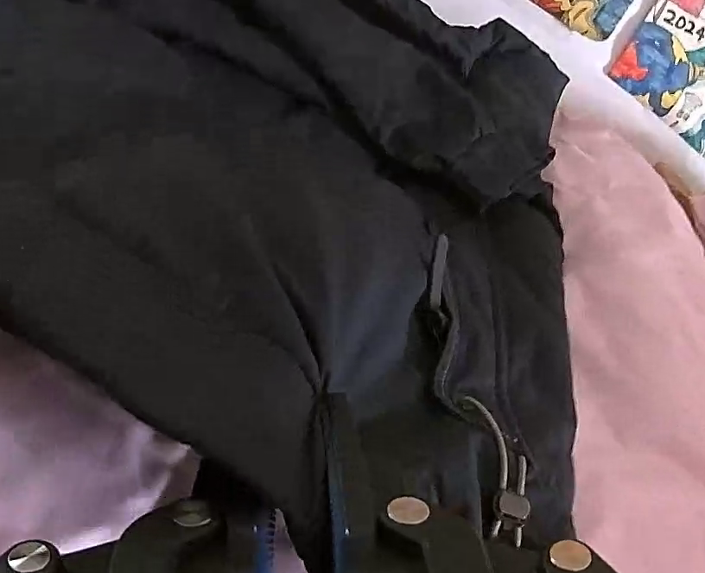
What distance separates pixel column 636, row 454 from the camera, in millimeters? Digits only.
261
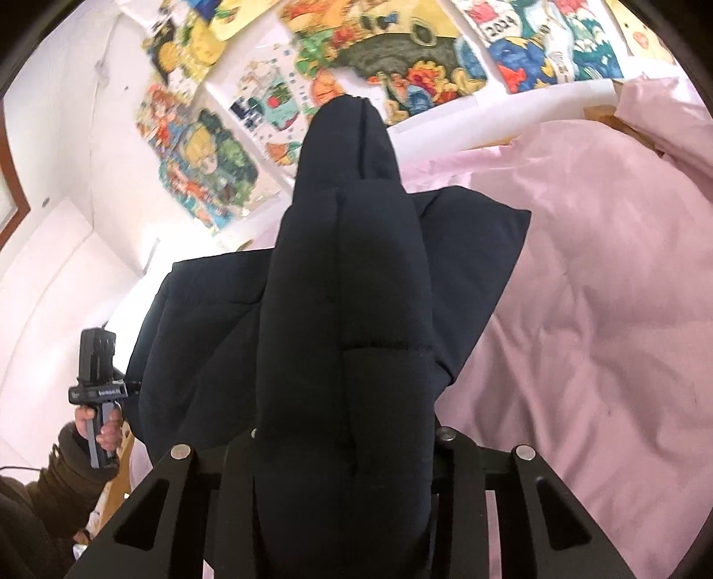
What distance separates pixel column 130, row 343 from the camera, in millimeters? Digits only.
1289
